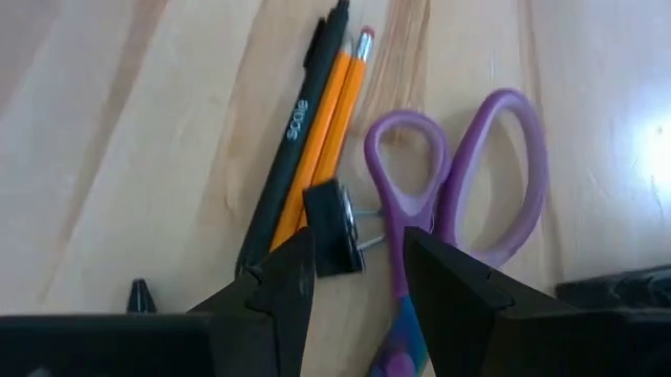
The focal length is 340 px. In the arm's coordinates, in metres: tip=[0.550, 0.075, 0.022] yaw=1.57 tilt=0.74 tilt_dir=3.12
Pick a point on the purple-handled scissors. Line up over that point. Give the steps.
Purple-handled scissors: pixel (460, 179)
Spot straight below the gripper: (363, 254)
Error right in the image ≈ 0.038 m
Error up in the image ≈ 0.029 m
Image right, in the arm's axes = (cos(yaw), sin(yaw)) = (cos(1.57), sin(1.57)) = (0.001, 1.000)
Image up, in the arm's axes = (-sin(yaw), cos(yaw)) = (-1.000, 0.001)
Move = error right * image right + error up * image up = 0.038 * (0.001, 1.000) + 0.029 * (-1.000, 0.001) = (-0.029, 0.038) m
New position = tip + move = (0.550, 0.075) + (-0.029, 0.038) = (0.521, 0.113) m
Length of the move = sqrt((-0.029)^2 + 0.038^2) = 0.048 m
Lined up already (within 0.02 m)? 0.048 >= 0.02, so no
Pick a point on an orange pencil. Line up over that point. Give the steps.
Orange pencil: pixel (319, 147)
Spot straight below the gripper: (363, 254)
Error right in the image ≈ -0.016 m
Error up in the image ≈ 0.043 m
Image right, in the arm's axes = (cos(yaw), sin(yaw)) = (cos(1.57), sin(1.57)) = (0.001, 1.000)
Image up, in the arm's axes = (-sin(yaw), cos(yaw)) = (-1.000, 0.001)
Move = error right * image right + error up * image up = -0.016 * (0.001, 1.000) + 0.043 * (-1.000, 0.001) = (-0.043, -0.016) m
New position = tip + move = (0.550, 0.075) + (-0.043, -0.016) = (0.507, 0.059) m
Length of the move = sqrt((-0.043)^2 + (-0.016)^2) = 0.046 m
Lined up already (within 0.02 m)? 0.046 >= 0.02, so no
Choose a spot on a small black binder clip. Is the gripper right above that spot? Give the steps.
Small black binder clip: pixel (334, 227)
Spot straight below the gripper: (363, 254)
Error right in the image ≈ -0.010 m
Error up in the image ≈ 0.009 m
Image right, in the arm's axes = (cos(yaw), sin(yaw)) = (cos(1.57), sin(1.57)) = (0.001, 1.000)
Image up, in the arm's axes = (-sin(yaw), cos(yaw)) = (-1.000, 0.001)
Move = error right * image right + error up * image up = -0.010 * (0.001, 1.000) + 0.009 * (-1.000, 0.001) = (-0.009, -0.010) m
New position = tip + move = (0.550, 0.075) + (-0.009, -0.010) = (0.541, 0.065) m
Length of the move = sqrt((-0.009)^2 + (-0.010)^2) = 0.013 m
Lined up (within 0.02 m)? 0.013 < 0.02, so yes
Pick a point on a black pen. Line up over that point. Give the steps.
Black pen: pixel (294, 136)
Spot straight below the gripper: (363, 254)
Error right in the image ≈ -0.026 m
Error up in the image ≈ 0.046 m
Image right, in the arm's axes = (cos(yaw), sin(yaw)) = (cos(1.57), sin(1.57)) = (0.001, 1.000)
Image up, in the arm's axes = (-sin(yaw), cos(yaw)) = (-1.000, 0.001)
Move = error right * image right + error up * image up = -0.026 * (0.001, 1.000) + 0.046 * (-1.000, 0.001) = (-0.046, -0.026) m
New position = tip + move = (0.550, 0.075) + (-0.046, -0.026) = (0.504, 0.049) m
Length of the move = sqrt((-0.046)^2 + (-0.026)^2) = 0.053 m
Lined up already (within 0.02 m)? 0.053 >= 0.02, so no
